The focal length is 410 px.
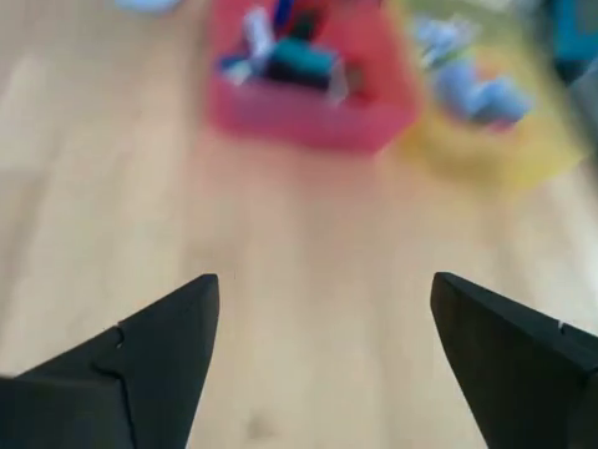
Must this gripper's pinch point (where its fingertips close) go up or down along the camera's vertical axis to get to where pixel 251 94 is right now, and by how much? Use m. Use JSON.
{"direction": "up", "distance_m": 0.118}

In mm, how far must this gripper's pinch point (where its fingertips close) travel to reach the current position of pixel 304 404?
181

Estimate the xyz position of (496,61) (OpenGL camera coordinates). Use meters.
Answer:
(0.266, 0.219, -0.545)

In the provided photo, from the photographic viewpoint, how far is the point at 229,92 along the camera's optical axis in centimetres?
30.8

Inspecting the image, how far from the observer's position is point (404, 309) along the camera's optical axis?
32.5 cm

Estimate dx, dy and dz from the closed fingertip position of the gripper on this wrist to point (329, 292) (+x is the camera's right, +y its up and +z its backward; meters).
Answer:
(0.014, -0.034, -0.200)

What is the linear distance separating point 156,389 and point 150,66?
0.359m

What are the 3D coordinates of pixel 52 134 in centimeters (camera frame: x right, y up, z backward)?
(-18.4, 6.8, -29.8)

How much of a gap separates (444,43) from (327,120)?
0.770 feet

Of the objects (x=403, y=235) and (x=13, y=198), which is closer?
(x=13, y=198)

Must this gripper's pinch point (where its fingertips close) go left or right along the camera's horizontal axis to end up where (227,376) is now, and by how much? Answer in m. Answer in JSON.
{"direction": "left", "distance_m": 0.054}

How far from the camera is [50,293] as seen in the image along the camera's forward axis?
243 mm

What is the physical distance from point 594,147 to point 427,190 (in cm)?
31.1

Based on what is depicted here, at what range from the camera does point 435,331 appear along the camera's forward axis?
32.5 cm

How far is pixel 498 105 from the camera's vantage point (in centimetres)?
46.3

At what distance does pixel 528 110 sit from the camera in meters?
0.466

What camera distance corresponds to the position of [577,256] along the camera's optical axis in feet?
1.424

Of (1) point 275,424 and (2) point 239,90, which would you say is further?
(2) point 239,90

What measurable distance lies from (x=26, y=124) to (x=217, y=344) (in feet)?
0.709

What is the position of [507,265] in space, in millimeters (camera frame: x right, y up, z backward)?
(201, -39, -391)

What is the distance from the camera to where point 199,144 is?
339 millimetres

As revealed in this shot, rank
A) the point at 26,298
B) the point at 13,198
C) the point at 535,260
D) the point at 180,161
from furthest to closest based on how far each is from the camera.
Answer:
the point at 535,260 → the point at 180,161 → the point at 13,198 → the point at 26,298

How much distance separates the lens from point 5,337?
8.84 inches

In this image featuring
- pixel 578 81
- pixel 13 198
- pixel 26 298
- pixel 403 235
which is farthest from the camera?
pixel 578 81

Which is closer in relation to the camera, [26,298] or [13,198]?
[26,298]

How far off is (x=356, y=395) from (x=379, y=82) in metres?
0.305

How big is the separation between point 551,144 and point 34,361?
51.7cm
